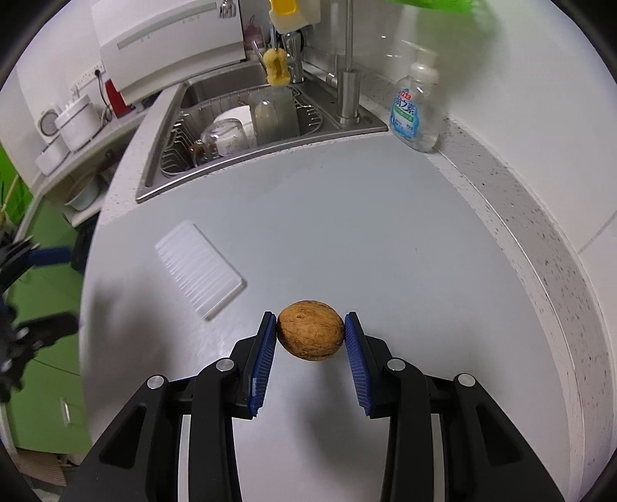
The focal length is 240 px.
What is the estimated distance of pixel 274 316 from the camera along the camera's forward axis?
11.6cm

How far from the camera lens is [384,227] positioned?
0.729 ft

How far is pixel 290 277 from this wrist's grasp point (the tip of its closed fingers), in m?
0.08

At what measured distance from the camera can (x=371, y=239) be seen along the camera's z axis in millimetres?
216

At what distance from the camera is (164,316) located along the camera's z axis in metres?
0.19

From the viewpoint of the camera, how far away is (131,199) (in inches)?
10.85

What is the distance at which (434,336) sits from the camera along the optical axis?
0.17 m

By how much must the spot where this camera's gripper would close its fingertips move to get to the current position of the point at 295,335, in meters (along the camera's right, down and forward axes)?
(-0.008, -0.002, -0.019)

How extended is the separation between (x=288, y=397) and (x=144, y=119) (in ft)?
2.47

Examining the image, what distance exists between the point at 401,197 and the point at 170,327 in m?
0.27

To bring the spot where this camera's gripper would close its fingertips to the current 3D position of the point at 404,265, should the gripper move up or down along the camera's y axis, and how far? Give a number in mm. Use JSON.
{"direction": "up", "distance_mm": 34}

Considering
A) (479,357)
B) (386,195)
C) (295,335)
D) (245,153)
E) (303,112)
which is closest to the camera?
(295,335)

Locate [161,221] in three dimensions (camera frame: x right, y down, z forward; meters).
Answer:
(-0.180, -0.051, 0.244)

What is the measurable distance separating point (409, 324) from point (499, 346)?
0.325 ft

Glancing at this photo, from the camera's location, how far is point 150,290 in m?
0.20

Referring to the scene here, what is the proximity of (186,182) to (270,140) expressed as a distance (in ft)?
0.52

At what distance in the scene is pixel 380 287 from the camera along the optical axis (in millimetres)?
192

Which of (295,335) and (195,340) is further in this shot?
(195,340)

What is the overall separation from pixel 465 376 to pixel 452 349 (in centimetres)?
12.0

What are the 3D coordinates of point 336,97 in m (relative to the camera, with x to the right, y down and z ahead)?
(0.053, -0.335, 0.392)

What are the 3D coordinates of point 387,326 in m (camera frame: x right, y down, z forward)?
(0.061, 0.050, 0.175)

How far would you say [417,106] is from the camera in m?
0.24

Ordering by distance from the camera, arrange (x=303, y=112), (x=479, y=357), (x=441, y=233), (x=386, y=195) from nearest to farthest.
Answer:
1. (x=479, y=357)
2. (x=441, y=233)
3. (x=386, y=195)
4. (x=303, y=112)

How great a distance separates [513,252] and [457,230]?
0.08 m

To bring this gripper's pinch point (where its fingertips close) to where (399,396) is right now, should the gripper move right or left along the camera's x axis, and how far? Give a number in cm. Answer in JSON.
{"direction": "right", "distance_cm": 2.6}

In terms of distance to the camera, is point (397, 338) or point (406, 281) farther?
point (406, 281)

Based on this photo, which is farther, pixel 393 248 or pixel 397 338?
pixel 393 248
